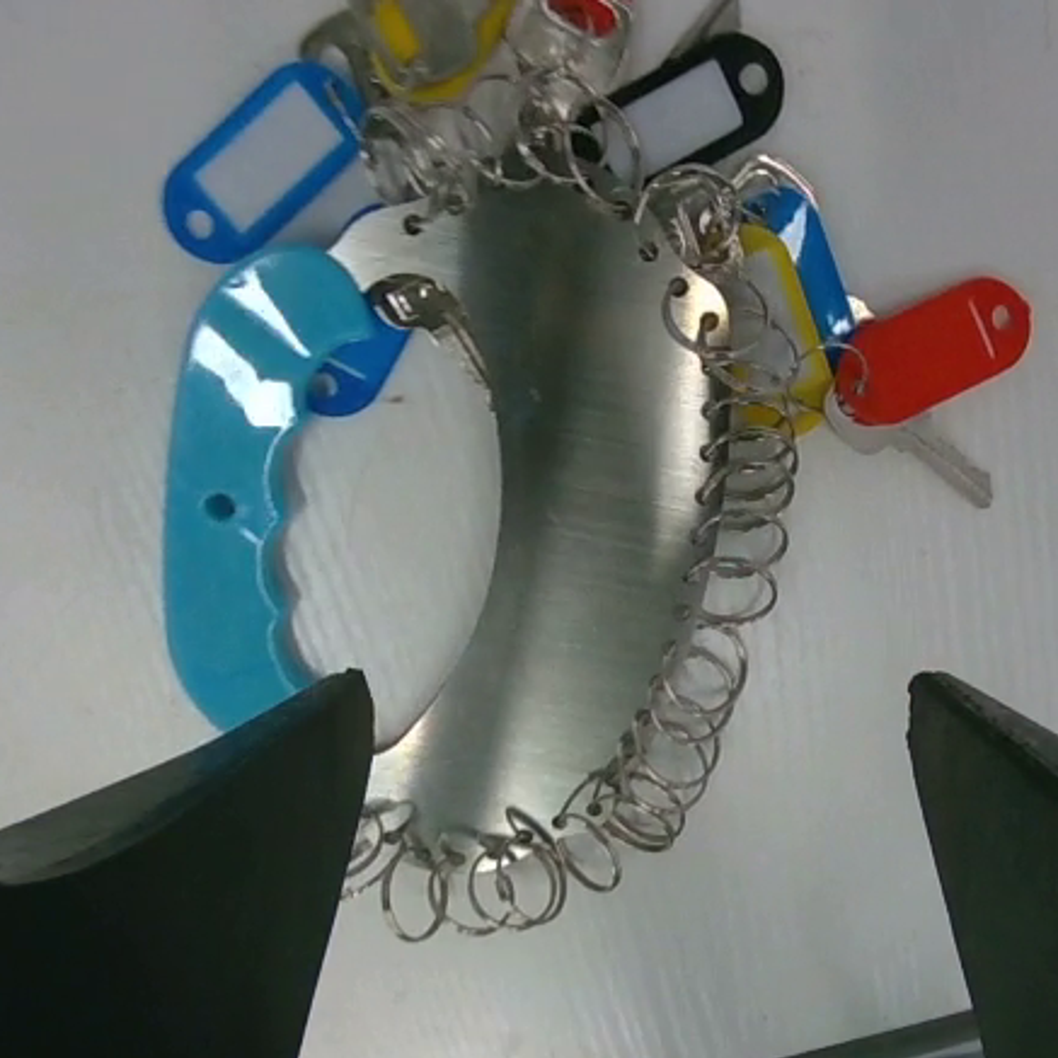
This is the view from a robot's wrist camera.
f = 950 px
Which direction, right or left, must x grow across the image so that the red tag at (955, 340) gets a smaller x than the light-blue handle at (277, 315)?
left
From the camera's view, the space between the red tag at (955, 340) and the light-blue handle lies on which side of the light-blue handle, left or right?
right
